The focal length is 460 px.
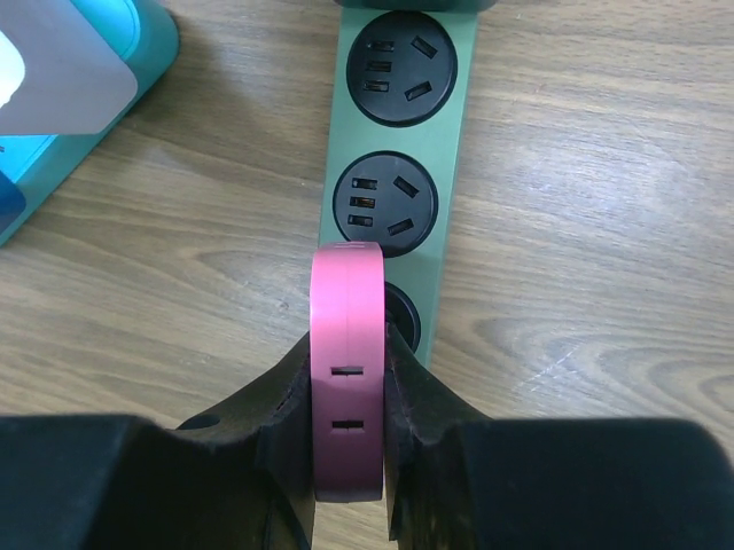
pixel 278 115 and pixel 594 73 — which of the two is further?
pixel 278 115

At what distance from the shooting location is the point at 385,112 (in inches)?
5.94

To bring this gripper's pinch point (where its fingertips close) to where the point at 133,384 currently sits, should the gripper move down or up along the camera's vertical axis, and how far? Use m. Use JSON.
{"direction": "down", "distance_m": 0.033}

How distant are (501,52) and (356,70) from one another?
0.059 m

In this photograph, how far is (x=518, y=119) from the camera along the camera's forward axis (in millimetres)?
172

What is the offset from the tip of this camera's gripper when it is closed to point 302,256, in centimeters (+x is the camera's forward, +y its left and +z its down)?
(4.6, 2.4, -2.9)

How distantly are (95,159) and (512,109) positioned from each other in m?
0.182

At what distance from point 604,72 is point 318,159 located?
11.3 centimetres

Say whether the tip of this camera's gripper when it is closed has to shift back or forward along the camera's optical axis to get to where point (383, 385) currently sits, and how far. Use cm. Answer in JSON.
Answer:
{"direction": "back", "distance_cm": 3.9}

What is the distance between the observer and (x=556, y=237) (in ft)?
0.577

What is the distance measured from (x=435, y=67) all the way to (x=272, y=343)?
0.131 meters

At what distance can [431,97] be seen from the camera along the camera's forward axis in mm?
148

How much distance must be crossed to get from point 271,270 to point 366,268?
93mm

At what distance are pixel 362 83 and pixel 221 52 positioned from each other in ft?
0.247

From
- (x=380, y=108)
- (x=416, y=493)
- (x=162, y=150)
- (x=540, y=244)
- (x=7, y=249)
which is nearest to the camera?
(x=416, y=493)

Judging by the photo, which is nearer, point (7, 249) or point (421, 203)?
point (421, 203)

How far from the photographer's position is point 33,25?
0.125m

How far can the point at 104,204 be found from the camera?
0.208 metres

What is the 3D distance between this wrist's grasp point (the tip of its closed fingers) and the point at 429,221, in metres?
0.046

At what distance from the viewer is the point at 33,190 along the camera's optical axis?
0.193m

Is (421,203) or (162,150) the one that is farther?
(162,150)

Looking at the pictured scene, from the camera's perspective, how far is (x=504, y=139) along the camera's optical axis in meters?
0.174

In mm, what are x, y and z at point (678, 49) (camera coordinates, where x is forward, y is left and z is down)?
(159, -110, -81)

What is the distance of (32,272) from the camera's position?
22.0cm

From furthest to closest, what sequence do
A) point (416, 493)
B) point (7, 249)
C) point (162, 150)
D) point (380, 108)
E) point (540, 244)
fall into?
point (7, 249) → point (162, 150) → point (540, 244) → point (380, 108) → point (416, 493)

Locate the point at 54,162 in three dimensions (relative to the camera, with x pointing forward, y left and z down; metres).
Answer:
(0.186, 0.131, -0.048)

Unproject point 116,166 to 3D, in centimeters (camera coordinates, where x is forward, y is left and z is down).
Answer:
(20.4, 11.5, -5.1)
